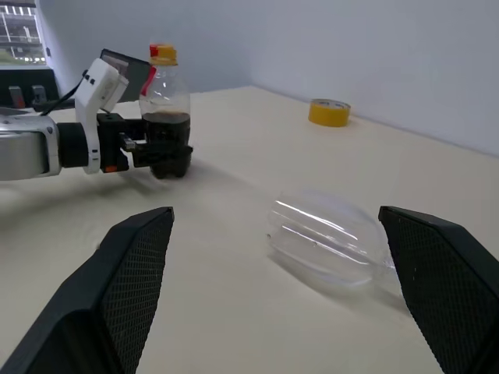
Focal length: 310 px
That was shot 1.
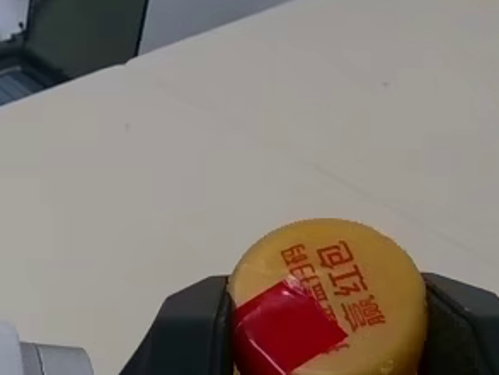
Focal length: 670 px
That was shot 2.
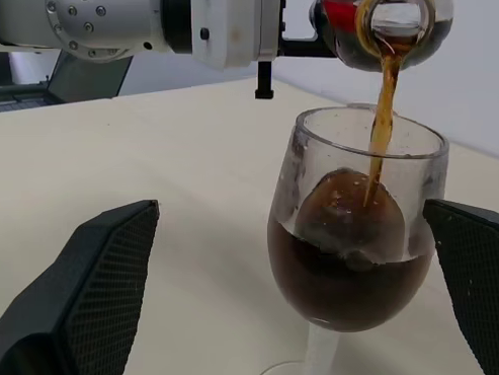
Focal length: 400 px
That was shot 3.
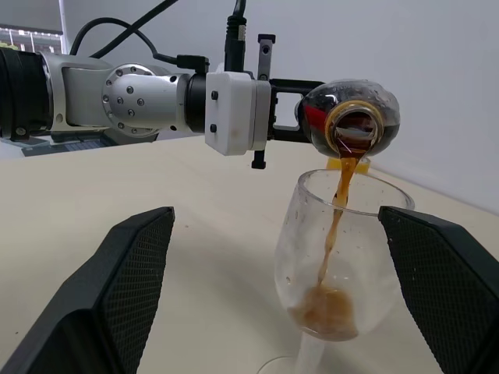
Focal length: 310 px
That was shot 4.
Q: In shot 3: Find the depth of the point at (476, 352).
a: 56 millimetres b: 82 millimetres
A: b
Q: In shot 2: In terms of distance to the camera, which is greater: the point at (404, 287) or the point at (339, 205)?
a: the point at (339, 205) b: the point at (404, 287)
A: a
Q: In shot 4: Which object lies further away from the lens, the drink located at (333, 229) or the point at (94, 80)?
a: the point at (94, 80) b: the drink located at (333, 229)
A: a
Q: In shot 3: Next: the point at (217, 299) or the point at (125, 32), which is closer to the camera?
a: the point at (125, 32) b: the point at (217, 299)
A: a
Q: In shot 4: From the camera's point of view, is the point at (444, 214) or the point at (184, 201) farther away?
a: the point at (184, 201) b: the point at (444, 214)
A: b
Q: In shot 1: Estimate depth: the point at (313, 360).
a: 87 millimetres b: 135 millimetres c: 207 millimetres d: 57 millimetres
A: c
